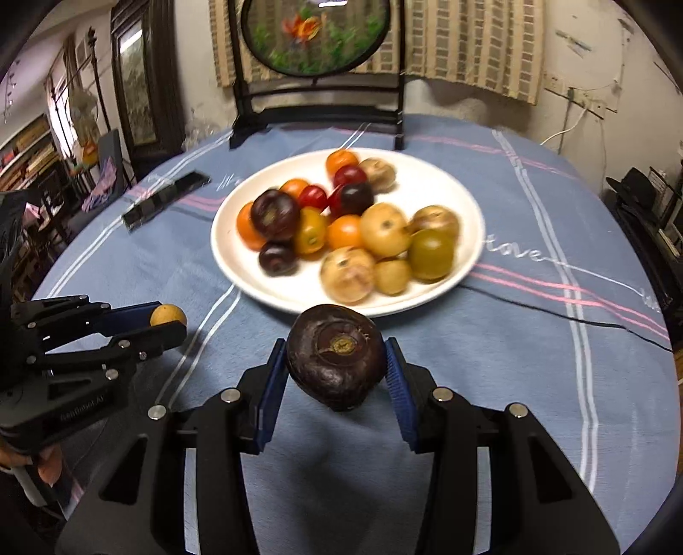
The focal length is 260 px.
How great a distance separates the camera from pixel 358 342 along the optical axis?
108 millimetres

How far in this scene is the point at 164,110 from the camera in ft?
3.353

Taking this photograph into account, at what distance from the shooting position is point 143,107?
0.996 meters

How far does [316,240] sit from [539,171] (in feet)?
1.397

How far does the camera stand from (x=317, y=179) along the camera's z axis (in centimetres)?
31.3

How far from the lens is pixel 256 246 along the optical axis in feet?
0.734

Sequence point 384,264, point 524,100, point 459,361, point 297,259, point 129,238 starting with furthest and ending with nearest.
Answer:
point 524,100
point 129,238
point 297,259
point 384,264
point 459,361

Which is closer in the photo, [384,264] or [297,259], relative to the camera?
[384,264]

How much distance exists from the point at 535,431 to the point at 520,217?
0.285 metres

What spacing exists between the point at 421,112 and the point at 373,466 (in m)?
1.172

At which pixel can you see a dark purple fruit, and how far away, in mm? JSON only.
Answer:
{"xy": [335, 354], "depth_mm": 104}

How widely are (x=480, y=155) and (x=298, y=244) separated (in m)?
0.374

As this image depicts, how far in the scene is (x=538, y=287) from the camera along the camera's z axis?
188 millimetres

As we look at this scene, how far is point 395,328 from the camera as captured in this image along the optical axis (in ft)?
0.583

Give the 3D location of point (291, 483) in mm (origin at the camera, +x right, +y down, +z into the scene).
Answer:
(-26, 115, 113)

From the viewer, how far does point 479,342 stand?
0.164 meters

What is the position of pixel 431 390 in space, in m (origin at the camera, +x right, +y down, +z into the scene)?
(0.031, 0.038, 0.079)

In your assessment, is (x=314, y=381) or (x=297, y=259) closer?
(x=314, y=381)
